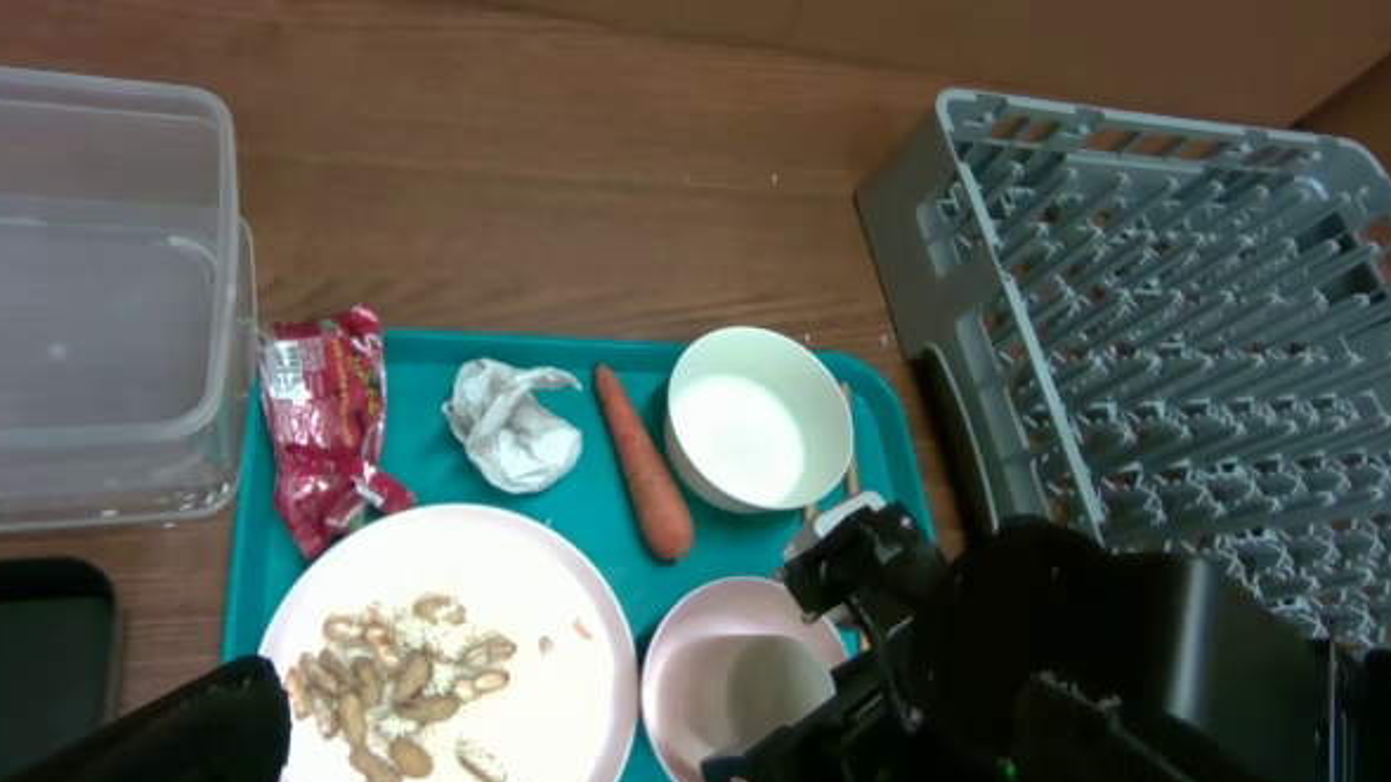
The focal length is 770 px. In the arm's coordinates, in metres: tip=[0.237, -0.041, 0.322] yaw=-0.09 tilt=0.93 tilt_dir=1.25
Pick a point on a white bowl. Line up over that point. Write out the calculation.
White bowl: at (759, 412)
Spot straight below the gripper: (455, 757)
Offset right in the image ~ 0.161 m
Offset up in the image ~ 0.202 m
Image right, in the arm's axes = (cos(yaw), sin(yaw)) = (cos(-0.09), sin(-0.09)) = (0.996, -0.090)
Image up, in the arm's axes = (-sin(yaw), cos(yaw)) = (0.090, 0.996)
Move = offset right * image right + offset up * image up = 0.161 * (0.996, -0.090) + 0.202 * (0.090, 0.996) = (0.179, 0.187) m
Goal = tip + move = (0.237, -0.041) + (0.179, 0.187) = (0.416, 0.146) m
Length of the move = sqrt(0.179**2 + 0.187**2) = 0.259 m
Already lined up (within 0.02 m)? 0.259 >= 0.02, so no
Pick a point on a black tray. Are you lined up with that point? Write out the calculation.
Black tray: at (8, 624)
Spot straight below the gripper: (455, 757)
Offset right in the image ~ -0.208 m
Offset up in the image ~ 0.053 m
Image right, in the arm's axes = (cos(yaw), sin(yaw)) = (cos(-0.09), sin(-0.09)) = (0.996, -0.090)
Image up, in the arm's axes = (-sin(yaw), cos(yaw)) = (0.090, 0.996)
Move = offset right * image right + offset up * image up = -0.208 * (0.996, -0.090) + 0.053 * (0.090, 0.996) = (-0.202, 0.072) m
Goal = tip + move = (0.237, -0.041) + (-0.202, 0.072) = (0.035, 0.031) m
Length of the move = sqrt((-0.202)**2 + 0.072**2) = 0.214 m
Lined up (within 0.02 m)? 0.214 >= 0.02, so no
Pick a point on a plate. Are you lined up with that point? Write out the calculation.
Plate: at (475, 554)
Spot straight below the gripper: (455, 757)
Offset right in the image ~ -0.001 m
Offset up in the image ~ 0.101 m
Image right, in the arm's axes = (cos(yaw), sin(yaw)) = (cos(-0.09), sin(-0.09)) = (0.996, -0.090)
Image up, in the arm's axes = (-sin(yaw), cos(yaw)) = (0.090, 0.996)
Move = offset right * image right + offset up * image up = -0.001 * (0.996, -0.090) + 0.101 * (0.090, 0.996) = (0.008, 0.101) m
Goal = tip + move = (0.237, -0.041) + (0.008, 0.101) = (0.245, 0.060) m
Length of the move = sqrt(0.008**2 + 0.101**2) = 0.101 m
Lined up (within 0.02 m)? 0.101 >= 0.02, so no
